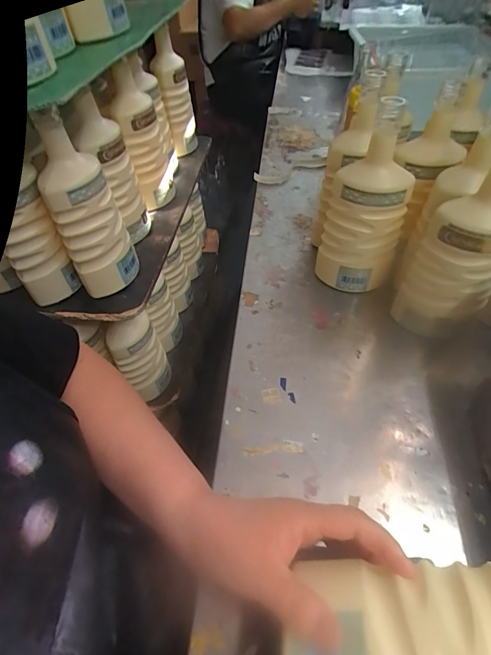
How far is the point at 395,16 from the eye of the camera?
2.634 ft

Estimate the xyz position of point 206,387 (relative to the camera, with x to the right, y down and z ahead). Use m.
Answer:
(-0.113, 0.171, 1.079)

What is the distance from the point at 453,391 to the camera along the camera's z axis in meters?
0.465

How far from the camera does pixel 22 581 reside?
209 mm

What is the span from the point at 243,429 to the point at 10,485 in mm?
252

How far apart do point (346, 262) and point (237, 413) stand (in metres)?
0.273

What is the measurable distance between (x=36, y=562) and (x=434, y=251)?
0.473 m

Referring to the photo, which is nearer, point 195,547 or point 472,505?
point 195,547

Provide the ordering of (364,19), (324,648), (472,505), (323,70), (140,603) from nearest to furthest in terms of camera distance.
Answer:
(324,648)
(140,603)
(472,505)
(364,19)
(323,70)

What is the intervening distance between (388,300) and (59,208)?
0.467 m

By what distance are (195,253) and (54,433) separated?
0.674m

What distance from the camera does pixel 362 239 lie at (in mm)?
512

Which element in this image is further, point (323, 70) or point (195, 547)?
point (323, 70)

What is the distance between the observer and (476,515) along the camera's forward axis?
1.215 ft

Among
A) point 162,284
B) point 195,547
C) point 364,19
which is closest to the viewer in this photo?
point 195,547

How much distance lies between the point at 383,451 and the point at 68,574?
321 mm

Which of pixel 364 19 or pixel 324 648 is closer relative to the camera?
pixel 324 648

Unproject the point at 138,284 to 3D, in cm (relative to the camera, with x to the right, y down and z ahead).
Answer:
(-16.3, -6.6, 57.5)

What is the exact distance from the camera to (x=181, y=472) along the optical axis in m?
0.298

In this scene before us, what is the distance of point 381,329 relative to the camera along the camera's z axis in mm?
534

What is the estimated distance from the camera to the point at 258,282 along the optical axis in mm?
592

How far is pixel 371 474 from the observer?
15.72 inches

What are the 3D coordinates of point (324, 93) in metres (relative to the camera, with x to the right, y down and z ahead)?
(0.215, -0.632, 1.016)
